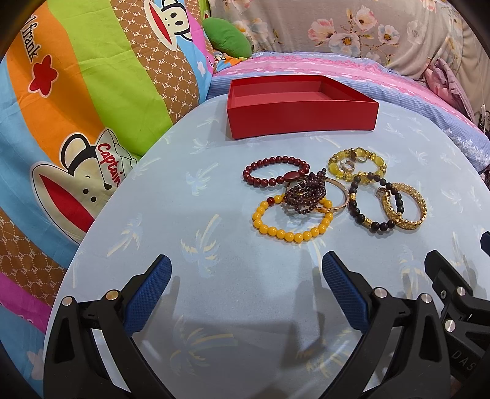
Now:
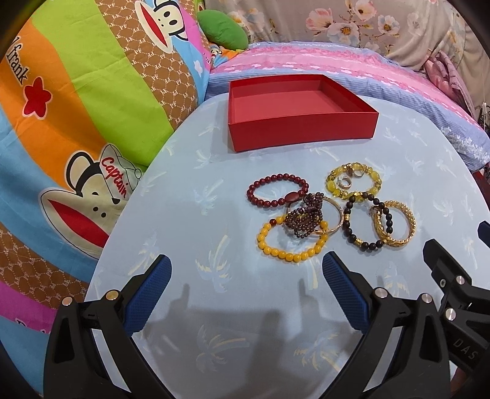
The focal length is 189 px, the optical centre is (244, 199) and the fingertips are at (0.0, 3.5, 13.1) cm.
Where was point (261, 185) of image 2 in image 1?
[258, 167]
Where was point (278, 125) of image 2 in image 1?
[278, 112]
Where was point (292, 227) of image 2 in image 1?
[293, 204]
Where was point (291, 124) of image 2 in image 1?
[291, 112]
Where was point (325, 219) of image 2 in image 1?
[329, 198]
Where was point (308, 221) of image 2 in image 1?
[310, 198]
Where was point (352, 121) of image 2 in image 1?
[353, 112]
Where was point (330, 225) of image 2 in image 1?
[335, 204]
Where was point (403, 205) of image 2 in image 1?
[411, 188]
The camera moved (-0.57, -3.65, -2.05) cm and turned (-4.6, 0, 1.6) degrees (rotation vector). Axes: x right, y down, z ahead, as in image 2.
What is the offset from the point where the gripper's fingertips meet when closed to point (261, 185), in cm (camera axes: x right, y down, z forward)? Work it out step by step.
Same point in image 1: (258, 167)
Lens distortion: small
With the camera's turn undone = (258, 167) rotated by (4.6, 0, -1.6) degrees = (257, 151)
Shift in y = 151 - 185 = -34 px
Pixels from centre = 151 - 199 = -48 px
Depth = (focal length * move down - pixels from centre * move ahead) / shift = (189 * (-3.65) - (-48) * (-2.05)) / (-34) = (-689.85 - 98.4) / (-34) = -788.25 / (-34) = 23.2 cm
Right of the camera = (x - centre x) * depth / focal length = (261 - 244) * 23.2 / 189 = 2.1 cm
Down from the camera = (y - centre y) * depth / focal length = (185 - 199) * 23.2 / 189 = -1.7 cm
Offset = (right, down, depth) - fingertips = (2.1, -1.7, 23.2) - (0.0, 3.5, 13.1) = (2.1, -5.2, 10.1) cm
Would closing now pinch that exact spot? no
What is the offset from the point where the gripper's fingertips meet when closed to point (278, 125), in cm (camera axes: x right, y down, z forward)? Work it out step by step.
Same point in image 1: (278, 112)
Lens distortion: too large to triangulate
Depth by eye ≈ 24.3 cm
Right of the camera ≈ 4.7 cm
Down from the camera ≈ -10.1 cm
Offset = (right, down, depth) - fingertips = (4.7, -10.1, 24.3) - (0.0, 3.5, 13.1) = (4.7, -13.6, 11.2) cm
Would closing now pinch that exact spot? no
